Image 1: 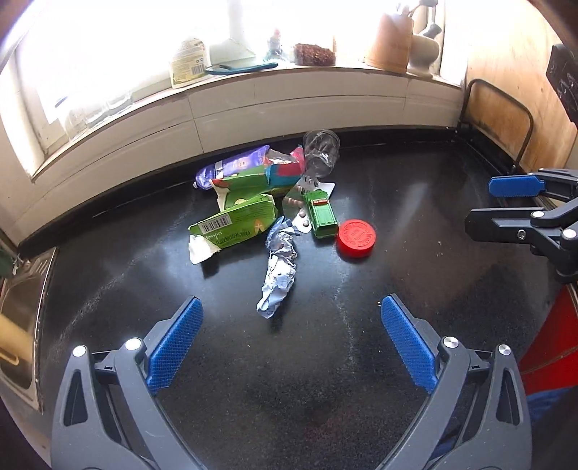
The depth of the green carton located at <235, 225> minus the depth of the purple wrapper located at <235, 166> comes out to -76 millimetres.
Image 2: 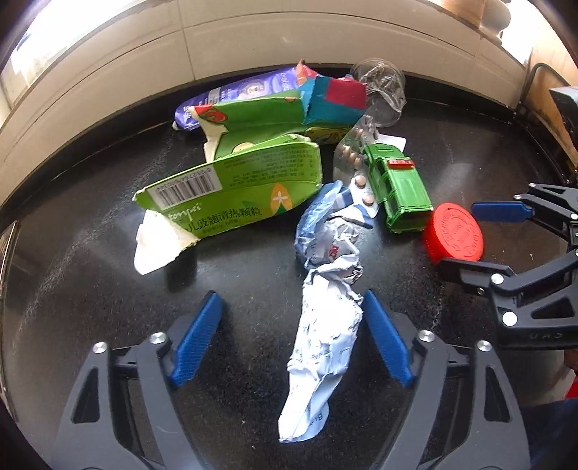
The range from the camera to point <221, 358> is 106 millimetres.
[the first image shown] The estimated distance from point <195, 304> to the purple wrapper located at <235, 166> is 293 millimetres.
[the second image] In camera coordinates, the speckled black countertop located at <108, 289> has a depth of 123 millimetres.
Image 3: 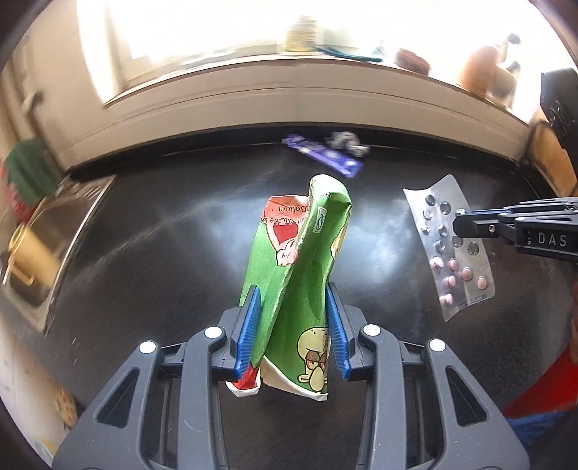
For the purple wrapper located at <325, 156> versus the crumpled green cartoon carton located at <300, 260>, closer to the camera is the crumpled green cartoon carton.
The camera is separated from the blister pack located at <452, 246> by 139 millimetres.
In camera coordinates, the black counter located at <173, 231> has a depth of 289 millimetres.
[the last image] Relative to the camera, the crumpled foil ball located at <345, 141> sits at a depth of 384 millimetres.
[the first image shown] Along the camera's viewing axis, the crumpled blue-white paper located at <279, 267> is 237 millimetres out.
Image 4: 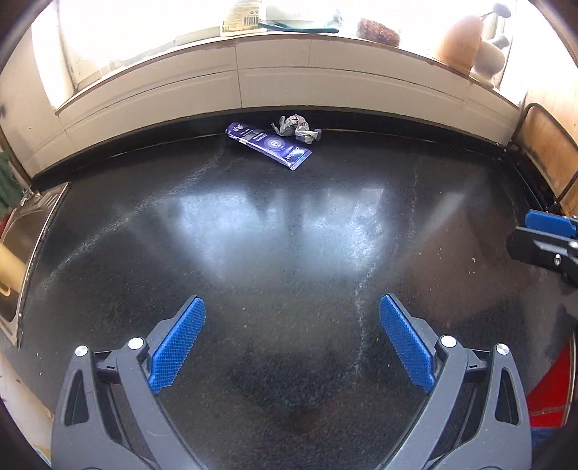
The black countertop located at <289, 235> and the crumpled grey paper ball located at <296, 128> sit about 188 millimetres from each other.
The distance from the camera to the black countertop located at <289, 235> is 241 millimetres.
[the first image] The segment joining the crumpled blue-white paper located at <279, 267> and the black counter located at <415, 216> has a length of 230 millimetres.
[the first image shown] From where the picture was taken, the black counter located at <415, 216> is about 309 millimetres away.
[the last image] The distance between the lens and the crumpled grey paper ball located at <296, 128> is 325 millimetres.
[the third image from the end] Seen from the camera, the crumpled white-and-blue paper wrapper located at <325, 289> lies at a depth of 98 millimetres.
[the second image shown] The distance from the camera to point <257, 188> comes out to 123 millimetres.
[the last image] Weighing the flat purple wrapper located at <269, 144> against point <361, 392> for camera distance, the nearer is point <361, 392>.
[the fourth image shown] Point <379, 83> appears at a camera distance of 298 millimetres.
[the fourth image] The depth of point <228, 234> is 242 millimetres.
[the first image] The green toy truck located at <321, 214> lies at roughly 286 millimetres from the camera.
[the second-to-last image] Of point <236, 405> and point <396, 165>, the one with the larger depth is point <396, 165>.
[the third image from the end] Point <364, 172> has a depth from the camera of 164 millimetres.
